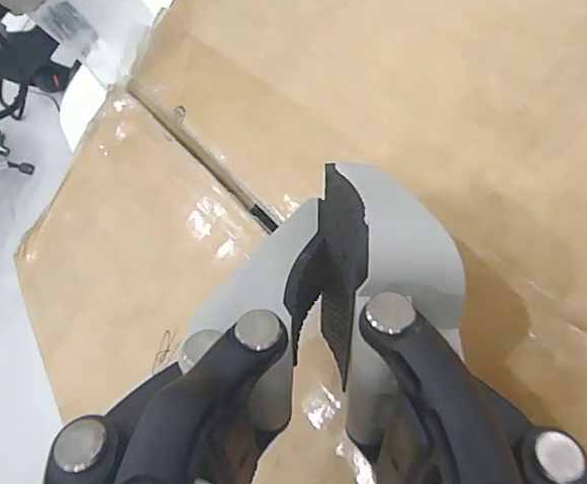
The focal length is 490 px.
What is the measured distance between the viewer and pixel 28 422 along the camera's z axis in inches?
66.56

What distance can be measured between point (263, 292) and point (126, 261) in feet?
0.402

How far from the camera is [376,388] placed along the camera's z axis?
0.087 metres

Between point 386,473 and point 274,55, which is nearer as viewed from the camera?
point 386,473

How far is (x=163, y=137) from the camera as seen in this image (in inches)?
8.23

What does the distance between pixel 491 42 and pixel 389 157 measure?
4.0 centimetres

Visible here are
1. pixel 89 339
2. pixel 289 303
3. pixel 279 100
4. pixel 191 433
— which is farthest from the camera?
pixel 89 339

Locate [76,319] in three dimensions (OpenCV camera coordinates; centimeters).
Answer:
(-9.3, 3.3, 21.6)

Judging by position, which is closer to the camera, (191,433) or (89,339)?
(191,433)

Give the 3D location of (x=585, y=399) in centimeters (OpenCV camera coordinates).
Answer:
(5.8, 3.2, 9.4)

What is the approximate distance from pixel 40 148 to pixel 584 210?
7.694 ft

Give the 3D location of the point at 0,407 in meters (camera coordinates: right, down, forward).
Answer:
(-1.040, 0.583, 1.813)

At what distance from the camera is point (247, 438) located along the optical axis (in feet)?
0.287

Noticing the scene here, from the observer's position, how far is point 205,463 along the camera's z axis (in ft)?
0.244

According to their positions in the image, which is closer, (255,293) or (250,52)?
(255,293)

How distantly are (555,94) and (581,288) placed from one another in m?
0.045

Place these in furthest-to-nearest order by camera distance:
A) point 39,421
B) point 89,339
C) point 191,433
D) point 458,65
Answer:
point 39,421, point 89,339, point 458,65, point 191,433

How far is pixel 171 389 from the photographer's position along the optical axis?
78mm

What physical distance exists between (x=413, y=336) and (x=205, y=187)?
0.395 ft

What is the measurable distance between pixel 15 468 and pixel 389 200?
1978 mm

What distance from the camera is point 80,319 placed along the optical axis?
21.4 centimetres

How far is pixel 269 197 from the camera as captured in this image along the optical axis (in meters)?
0.161

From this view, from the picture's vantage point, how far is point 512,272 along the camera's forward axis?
0.351 feet
